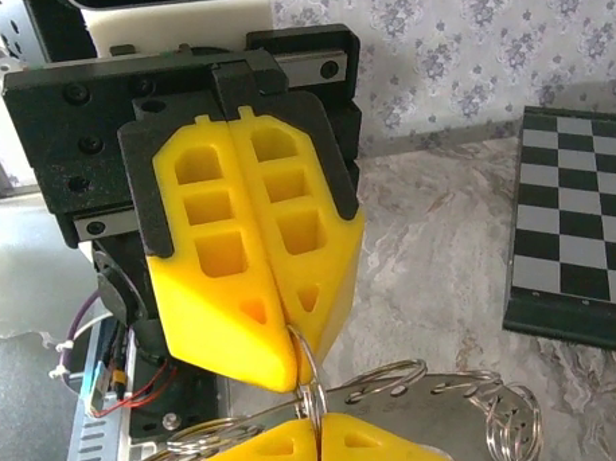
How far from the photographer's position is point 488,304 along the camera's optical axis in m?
0.493

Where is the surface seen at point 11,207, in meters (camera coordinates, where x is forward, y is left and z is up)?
(0.676, 0.382, 0.029)

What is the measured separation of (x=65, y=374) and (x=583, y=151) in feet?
1.962

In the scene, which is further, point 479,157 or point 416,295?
point 479,157

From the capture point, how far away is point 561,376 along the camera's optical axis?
1.402 ft

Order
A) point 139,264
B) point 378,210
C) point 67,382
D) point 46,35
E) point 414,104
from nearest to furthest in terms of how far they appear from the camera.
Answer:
point 46,35 → point 139,264 → point 67,382 → point 378,210 → point 414,104

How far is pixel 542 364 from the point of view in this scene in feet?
1.437

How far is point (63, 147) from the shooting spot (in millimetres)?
145

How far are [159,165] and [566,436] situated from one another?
39.0cm

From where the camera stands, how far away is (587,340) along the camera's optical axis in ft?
1.457

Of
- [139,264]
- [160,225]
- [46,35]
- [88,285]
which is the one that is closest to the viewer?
[160,225]

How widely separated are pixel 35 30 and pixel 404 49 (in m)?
0.528

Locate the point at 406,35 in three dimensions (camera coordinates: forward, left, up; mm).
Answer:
(668, -125, 246)

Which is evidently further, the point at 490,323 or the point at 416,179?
the point at 416,179

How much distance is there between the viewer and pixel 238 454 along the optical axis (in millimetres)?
76

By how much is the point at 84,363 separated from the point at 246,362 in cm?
42.6

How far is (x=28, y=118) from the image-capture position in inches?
5.36

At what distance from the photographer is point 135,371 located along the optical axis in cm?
45.7

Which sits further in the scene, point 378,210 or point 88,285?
point 378,210

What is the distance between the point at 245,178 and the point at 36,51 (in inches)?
6.86

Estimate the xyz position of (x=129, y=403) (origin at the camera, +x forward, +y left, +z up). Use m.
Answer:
(0.427, 0.146, -0.143)

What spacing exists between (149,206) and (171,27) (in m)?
0.079

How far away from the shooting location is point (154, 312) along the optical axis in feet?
1.262
